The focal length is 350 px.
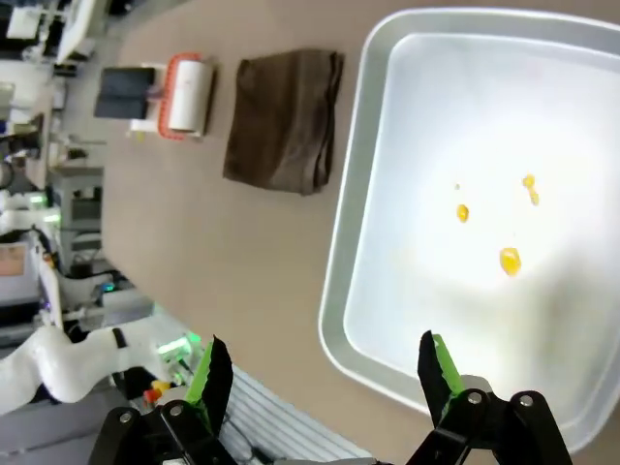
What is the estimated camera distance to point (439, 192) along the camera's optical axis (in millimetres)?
296

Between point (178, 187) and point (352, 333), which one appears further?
point (178, 187)

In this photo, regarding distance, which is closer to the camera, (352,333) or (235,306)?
(352,333)

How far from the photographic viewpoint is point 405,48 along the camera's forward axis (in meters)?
0.299

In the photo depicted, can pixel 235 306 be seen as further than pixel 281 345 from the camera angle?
Yes

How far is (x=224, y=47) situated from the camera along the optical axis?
47.0 centimetres

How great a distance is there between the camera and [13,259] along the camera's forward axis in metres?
2.096

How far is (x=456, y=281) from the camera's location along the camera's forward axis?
0.956 feet

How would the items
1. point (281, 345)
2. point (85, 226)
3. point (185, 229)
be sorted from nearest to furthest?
point (281, 345) < point (185, 229) < point (85, 226)

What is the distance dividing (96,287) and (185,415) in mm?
2428

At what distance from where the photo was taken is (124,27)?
8.874 feet

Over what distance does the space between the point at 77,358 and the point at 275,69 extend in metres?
0.648

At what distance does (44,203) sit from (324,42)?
2356 mm

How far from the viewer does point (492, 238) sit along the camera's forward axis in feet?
0.883

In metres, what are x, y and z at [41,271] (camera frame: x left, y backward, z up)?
(1.936, -2.022, -0.237)

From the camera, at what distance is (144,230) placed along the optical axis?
2.162 ft

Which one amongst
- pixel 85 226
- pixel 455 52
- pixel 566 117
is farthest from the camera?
pixel 85 226

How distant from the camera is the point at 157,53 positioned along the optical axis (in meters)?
0.606

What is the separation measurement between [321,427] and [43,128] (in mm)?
2017

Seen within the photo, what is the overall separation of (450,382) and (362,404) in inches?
11.91

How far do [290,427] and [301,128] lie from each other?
22.58 inches

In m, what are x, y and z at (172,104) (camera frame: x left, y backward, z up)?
(0.197, -0.459, 0.194)

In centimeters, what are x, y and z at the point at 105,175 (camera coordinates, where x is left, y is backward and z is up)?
(53.5, -80.8, 16.4)
